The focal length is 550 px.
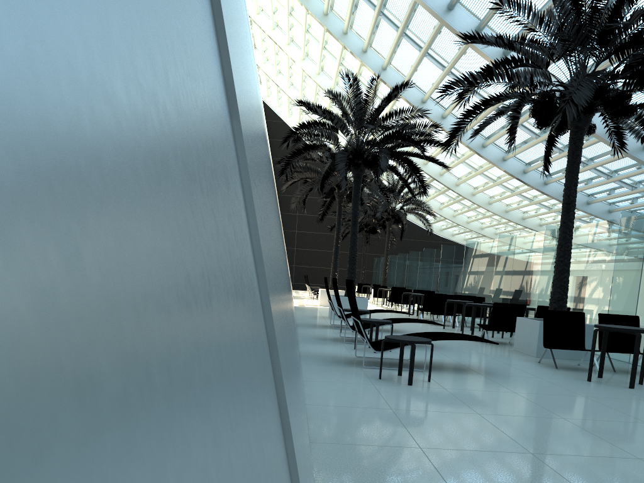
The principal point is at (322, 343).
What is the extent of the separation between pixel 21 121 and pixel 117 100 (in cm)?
13

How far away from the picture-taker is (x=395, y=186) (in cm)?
2798

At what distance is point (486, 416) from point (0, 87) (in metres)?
5.21

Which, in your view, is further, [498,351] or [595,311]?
[595,311]

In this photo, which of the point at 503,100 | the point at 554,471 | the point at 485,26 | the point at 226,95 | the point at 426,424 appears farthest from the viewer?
the point at 485,26

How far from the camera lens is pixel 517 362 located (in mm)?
8893

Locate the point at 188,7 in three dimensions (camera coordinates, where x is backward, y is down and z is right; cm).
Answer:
(-71, -43, -17)

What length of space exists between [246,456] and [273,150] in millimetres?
40712

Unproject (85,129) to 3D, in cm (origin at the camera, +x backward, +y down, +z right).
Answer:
(-23, -9, -10)

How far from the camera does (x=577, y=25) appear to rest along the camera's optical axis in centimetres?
821

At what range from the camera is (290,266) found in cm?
3985

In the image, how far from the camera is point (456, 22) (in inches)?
579

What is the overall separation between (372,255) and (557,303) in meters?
30.5

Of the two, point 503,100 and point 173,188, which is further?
point 503,100

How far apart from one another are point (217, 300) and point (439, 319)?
18064 millimetres

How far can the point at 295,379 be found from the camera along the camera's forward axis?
100 inches

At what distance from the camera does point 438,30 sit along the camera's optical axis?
1589 cm

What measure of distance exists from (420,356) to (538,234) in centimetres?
697

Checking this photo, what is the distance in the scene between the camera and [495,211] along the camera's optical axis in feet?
90.4

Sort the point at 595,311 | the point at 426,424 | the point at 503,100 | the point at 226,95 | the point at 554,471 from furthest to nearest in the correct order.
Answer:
the point at 595,311 → the point at 503,100 → the point at 426,424 → the point at 554,471 → the point at 226,95

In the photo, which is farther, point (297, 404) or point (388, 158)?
point (388, 158)

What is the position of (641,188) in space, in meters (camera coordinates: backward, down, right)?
(-18.29, -5.16, 10.65)

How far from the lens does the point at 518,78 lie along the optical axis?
9671mm
